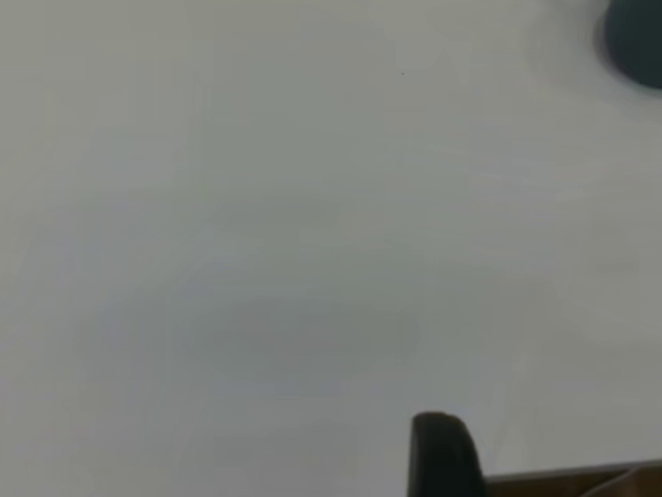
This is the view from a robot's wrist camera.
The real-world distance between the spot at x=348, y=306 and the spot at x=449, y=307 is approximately 62 mm.
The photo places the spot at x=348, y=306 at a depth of 498 mm.
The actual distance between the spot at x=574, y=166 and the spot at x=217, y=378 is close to 274 mm.
